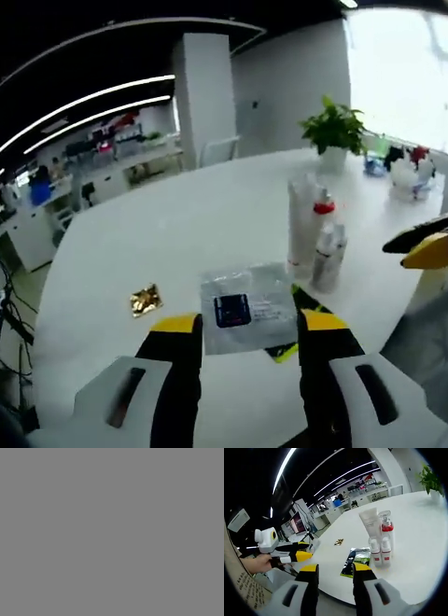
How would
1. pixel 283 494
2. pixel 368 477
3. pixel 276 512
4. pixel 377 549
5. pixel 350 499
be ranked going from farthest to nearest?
1. pixel 368 477
2. pixel 350 499
3. pixel 276 512
4. pixel 283 494
5. pixel 377 549

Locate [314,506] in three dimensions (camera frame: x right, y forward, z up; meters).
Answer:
(-1.700, 5.408, 2.029)

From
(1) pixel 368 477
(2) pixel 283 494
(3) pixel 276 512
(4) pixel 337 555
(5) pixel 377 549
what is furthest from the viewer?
(1) pixel 368 477

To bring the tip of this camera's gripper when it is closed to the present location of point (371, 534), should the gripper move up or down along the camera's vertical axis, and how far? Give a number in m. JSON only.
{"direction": "up", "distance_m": 0.044}

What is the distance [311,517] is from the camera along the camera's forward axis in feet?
13.394

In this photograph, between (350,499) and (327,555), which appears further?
(350,499)

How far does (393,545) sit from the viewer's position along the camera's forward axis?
18.0 cm

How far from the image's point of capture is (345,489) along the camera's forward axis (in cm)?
510.1

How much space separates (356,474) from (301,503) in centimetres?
445.5

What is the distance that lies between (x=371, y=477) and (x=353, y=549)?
5.837m

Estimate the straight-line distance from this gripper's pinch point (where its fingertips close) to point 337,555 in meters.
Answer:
0.277

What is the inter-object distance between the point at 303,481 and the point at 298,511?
3.026 meters

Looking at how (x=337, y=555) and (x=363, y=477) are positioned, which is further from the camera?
(x=363, y=477)

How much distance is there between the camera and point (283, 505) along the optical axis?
1.886 feet

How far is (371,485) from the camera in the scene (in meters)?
3.525

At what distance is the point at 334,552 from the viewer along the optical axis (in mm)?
440

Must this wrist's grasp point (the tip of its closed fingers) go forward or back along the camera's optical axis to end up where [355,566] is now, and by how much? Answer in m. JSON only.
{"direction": "back", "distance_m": 0.031}

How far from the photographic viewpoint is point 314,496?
17.131 feet

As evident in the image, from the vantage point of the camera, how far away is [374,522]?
0.197 metres

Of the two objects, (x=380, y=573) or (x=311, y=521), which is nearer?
(x=380, y=573)

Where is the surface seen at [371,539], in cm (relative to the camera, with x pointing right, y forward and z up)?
(9.8, 18.5, -2.2)

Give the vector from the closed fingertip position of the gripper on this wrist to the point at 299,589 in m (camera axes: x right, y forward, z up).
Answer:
(-0.045, -0.081, 0.002)

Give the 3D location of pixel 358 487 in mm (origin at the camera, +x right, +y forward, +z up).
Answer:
(1531, 4033, 2903)

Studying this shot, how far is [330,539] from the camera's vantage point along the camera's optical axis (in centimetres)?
63.4

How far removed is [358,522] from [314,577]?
1.977 ft

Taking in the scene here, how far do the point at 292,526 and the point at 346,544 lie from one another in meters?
0.788

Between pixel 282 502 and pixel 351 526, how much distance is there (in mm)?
723
